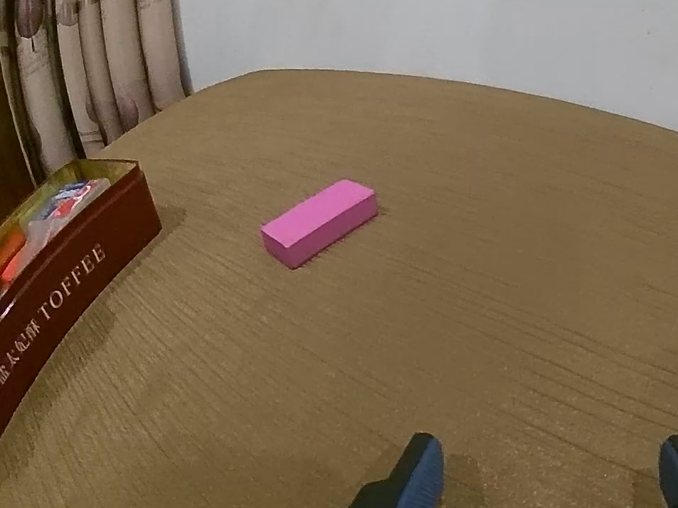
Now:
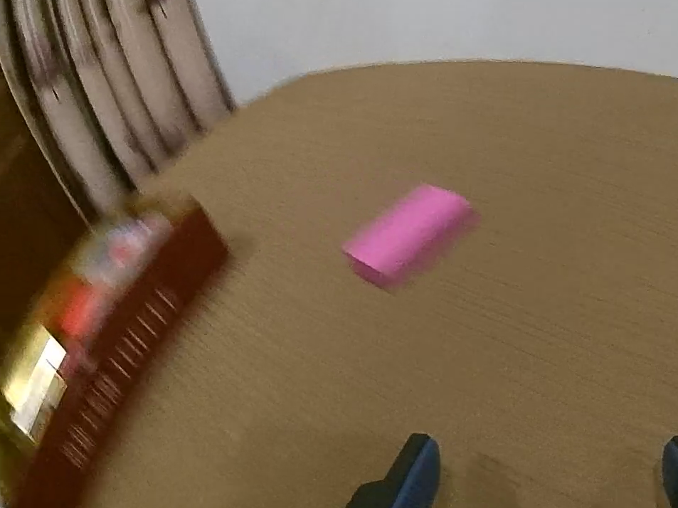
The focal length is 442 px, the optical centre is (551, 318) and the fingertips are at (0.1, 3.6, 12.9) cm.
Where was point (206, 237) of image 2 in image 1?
[142, 204]
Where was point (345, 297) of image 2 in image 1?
[256, 270]
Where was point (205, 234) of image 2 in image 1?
[142, 201]
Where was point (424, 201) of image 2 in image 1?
[343, 192]
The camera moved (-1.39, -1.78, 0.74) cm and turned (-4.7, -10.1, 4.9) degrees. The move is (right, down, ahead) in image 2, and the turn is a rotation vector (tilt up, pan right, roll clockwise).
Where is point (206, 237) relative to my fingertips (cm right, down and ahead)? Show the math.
In image 1: (142, 204)
Lens distortion: too large to triangulate
Estimated depth ≈ 20.7 cm
Right of the camera ≈ -21.2 cm
Down from the camera ≈ -5.0 cm
From the fingertips = (right, down, depth) - fingertips = (-21.2, -5.0, 20.7) - (0.1, 3.6, 12.9) = (-21.3, -8.6, 7.8) cm
Would closing now pinch that exact spot? no
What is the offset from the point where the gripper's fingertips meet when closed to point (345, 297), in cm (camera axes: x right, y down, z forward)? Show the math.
In image 1: (256, 270)
Lens distortion: noticeable, but triangulation still works here
With the camera's turn undone = (256, 270) rotated by (4.7, 10.1, -4.9) degrees = (351, 259)
Parallax in y = 259 - 297 = -38 px
Pixels from centre = 259 - 318 = -59 px
Depth = (focal length × move down - pixels from centre × move ahead) / parallax = (442 × (-1.78) - (-59) × 0.74) / (-38) = (-786.76 - (-43.66)) / (-38) = -743.1 / (-38) = 19.6 cm
Right of the camera ≈ -9.9 cm
Down from the camera ≈ -1.0 cm
From the fingertips = (right, down, depth) - fingertips = (-9.9, -1.0, 19.6) - (0.1, 3.6, 12.9) = (-10.0, -4.6, 6.7) cm
Would closing now pinch that exact spot? no
